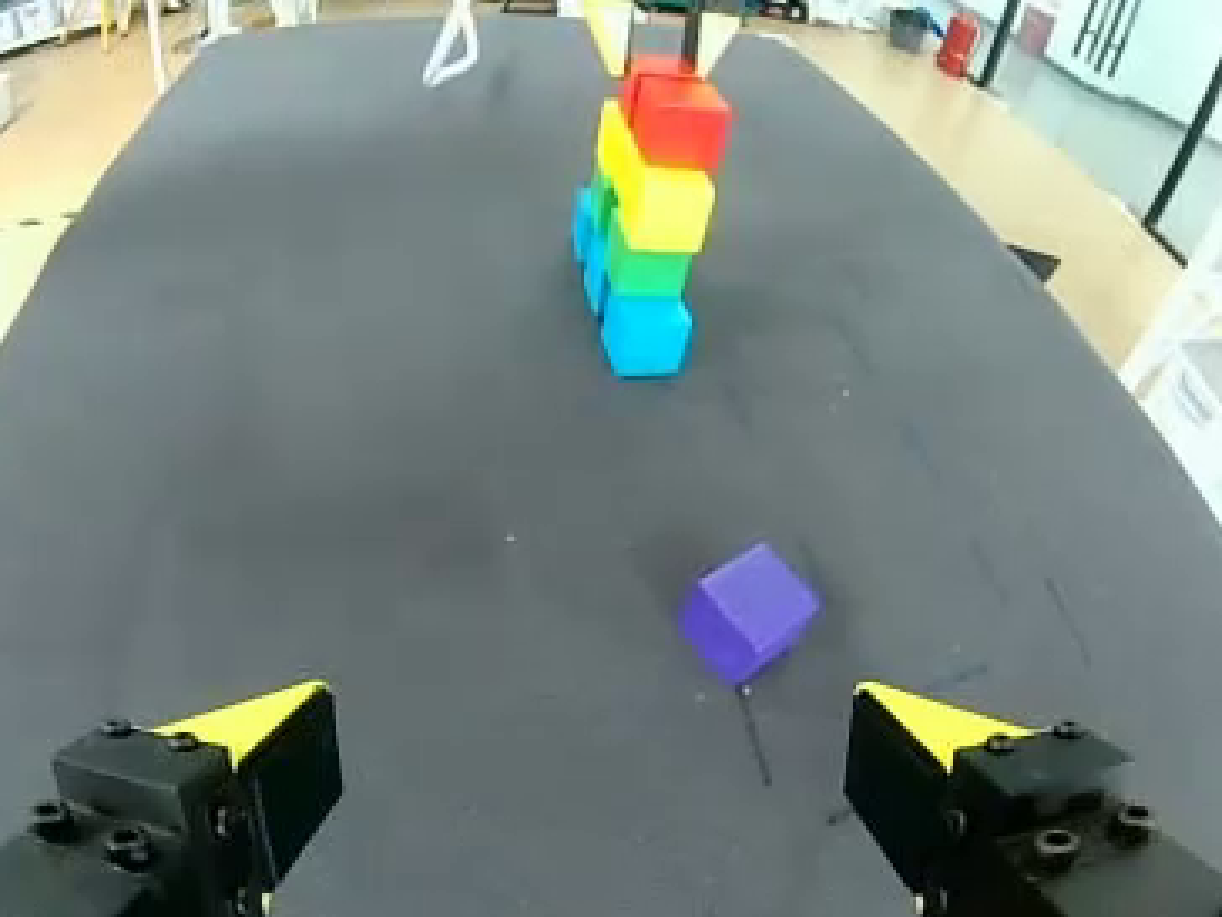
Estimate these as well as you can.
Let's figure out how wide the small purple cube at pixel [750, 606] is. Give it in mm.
Approximately 40 mm.

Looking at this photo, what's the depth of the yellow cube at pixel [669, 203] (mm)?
Approximately 267 mm.

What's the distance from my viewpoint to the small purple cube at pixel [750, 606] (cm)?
Approximately 21.2 cm.

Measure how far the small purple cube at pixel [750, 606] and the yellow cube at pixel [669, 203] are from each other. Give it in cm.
Approximately 15.6 cm.

